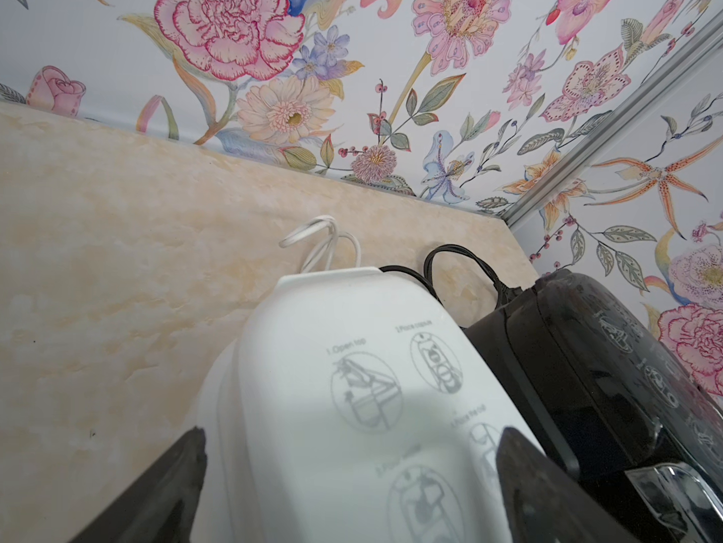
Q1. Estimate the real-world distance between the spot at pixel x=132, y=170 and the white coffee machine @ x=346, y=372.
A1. 40.2 cm

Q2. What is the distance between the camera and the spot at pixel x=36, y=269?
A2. 27.9 cm

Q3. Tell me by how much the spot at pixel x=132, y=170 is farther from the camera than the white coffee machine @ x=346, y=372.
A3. 27.6 cm

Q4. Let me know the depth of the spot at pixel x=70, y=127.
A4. 36.7 cm

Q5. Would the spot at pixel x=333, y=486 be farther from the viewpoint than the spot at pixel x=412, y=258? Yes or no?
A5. no

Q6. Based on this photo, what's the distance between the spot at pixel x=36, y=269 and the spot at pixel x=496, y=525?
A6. 36.7 cm

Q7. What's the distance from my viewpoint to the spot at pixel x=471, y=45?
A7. 49.4 cm

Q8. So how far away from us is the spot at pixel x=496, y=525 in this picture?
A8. 9.4 cm

